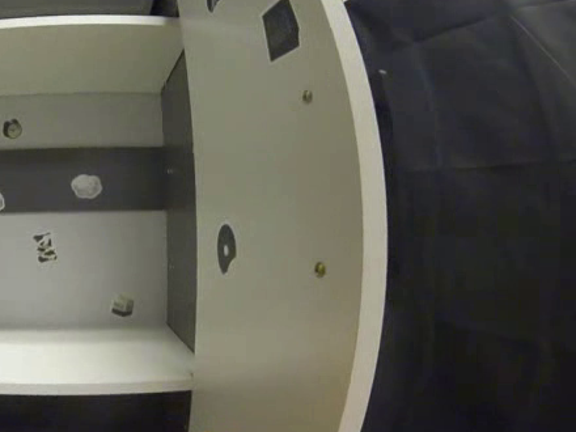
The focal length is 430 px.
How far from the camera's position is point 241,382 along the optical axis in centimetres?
29.2

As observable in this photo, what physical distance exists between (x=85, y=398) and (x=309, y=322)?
0.588 m

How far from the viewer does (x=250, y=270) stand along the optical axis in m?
0.294

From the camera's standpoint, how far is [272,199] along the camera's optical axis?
0.268m

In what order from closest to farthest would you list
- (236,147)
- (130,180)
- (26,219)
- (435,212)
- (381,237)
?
(381,237) < (236,147) < (26,219) < (130,180) < (435,212)

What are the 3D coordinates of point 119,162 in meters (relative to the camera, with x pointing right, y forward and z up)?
(-0.269, 0.637, 0.102)

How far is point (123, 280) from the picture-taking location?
0.624 m

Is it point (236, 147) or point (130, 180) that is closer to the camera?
point (236, 147)

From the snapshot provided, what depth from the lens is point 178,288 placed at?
22.89 inches

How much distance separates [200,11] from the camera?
0.361m

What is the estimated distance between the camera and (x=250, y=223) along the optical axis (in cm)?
29.8

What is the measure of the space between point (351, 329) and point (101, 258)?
533 millimetres

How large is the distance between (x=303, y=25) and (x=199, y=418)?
38.6 centimetres

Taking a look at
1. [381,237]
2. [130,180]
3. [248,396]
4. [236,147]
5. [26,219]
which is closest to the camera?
[381,237]

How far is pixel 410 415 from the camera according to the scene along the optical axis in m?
0.891

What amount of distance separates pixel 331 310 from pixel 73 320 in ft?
1.759

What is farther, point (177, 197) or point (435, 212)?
point (435, 212)

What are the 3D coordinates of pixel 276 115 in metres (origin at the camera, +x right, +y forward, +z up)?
(-0.003, 0.258, 0.070)

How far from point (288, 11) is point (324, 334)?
7.92 inches

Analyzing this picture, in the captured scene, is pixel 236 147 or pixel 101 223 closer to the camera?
pixel 236 147

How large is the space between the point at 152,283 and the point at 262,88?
48.3 centimetres

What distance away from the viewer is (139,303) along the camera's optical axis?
2.078 feet

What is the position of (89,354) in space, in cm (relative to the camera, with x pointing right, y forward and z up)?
(-23.2, 44.1, -19.4)
